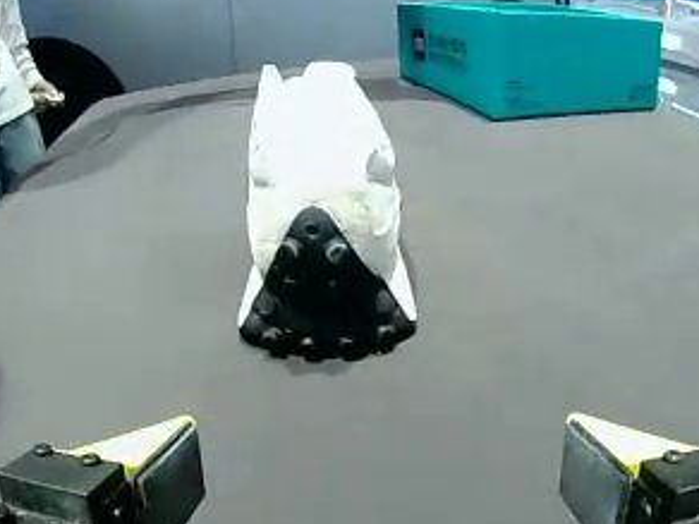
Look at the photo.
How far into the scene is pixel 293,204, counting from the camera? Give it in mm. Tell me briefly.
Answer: Pixel 293,204 has a depth from the camera of 213 millimeters.
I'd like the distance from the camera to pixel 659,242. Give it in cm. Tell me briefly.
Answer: Measured from the camera, pixel 659,242 is 31.7 centimeters away.
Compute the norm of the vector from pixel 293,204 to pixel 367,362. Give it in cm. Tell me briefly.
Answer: The actual distance between pixel 293,204 and pixel 367,362 is close to 8.5 centimeters.
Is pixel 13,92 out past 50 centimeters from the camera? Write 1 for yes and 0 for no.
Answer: 1
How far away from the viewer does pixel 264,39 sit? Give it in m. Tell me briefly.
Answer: From the lens, pixel 264,39 is about 2.557 meters away.
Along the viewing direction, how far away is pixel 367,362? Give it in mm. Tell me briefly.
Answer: The z-distance from the camera to pixel 367,362 is 242 millimeters.
